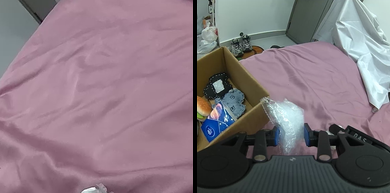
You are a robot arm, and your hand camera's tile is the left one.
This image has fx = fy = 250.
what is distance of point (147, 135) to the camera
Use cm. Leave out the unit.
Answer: 18.2
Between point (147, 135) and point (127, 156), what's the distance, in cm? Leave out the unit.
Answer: 2.1
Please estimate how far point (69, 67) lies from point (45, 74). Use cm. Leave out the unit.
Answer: 4.2
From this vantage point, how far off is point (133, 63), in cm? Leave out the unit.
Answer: 24.5
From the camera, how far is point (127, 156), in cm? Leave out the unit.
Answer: 17.9
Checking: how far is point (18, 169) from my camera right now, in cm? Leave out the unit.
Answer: 22.9
